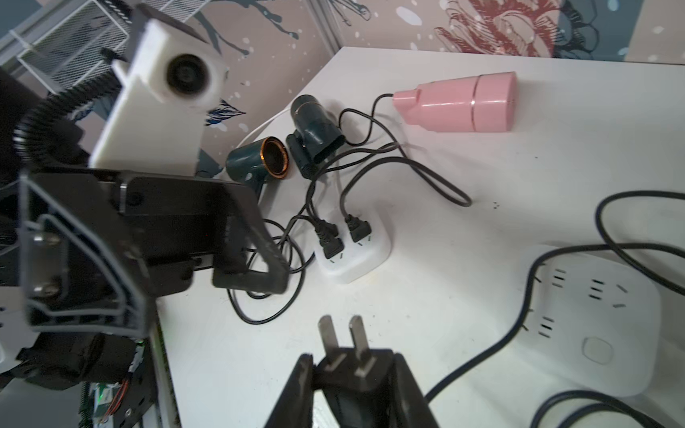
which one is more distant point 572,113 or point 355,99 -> point 355,99
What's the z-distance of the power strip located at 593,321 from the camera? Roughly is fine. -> approximately 21 cm
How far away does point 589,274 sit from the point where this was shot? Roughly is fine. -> approximately 22 cm
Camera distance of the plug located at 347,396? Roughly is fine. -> approximately 8 cm
